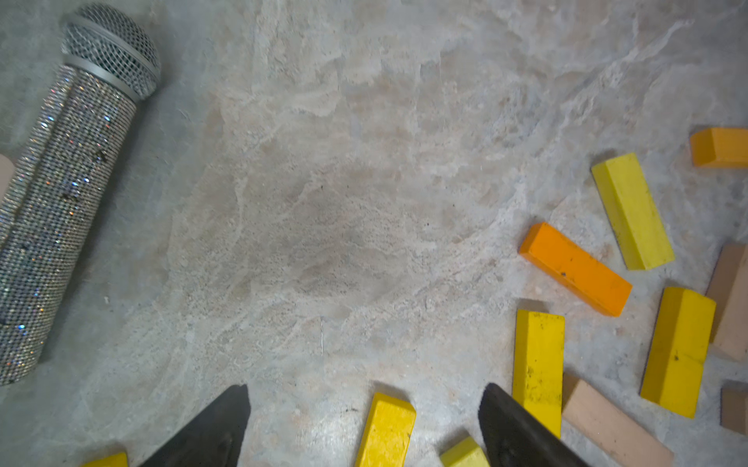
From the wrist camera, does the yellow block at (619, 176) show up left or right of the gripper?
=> Right
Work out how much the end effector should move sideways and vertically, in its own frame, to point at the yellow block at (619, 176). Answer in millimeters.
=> Right: 209mm, then up: 39mm
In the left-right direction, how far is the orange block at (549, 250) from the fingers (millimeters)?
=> Right: 143mm
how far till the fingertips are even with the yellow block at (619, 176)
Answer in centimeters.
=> 15.1cm
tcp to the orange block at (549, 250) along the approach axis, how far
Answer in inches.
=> 4.5in
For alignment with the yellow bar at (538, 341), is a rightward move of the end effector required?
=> Yep
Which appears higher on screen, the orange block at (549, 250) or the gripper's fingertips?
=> The orange block at (549, 250)
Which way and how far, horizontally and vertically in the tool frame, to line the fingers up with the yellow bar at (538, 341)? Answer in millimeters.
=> Right: 129mm, then down: 57mm
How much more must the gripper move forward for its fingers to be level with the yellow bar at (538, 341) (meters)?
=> 0.078m
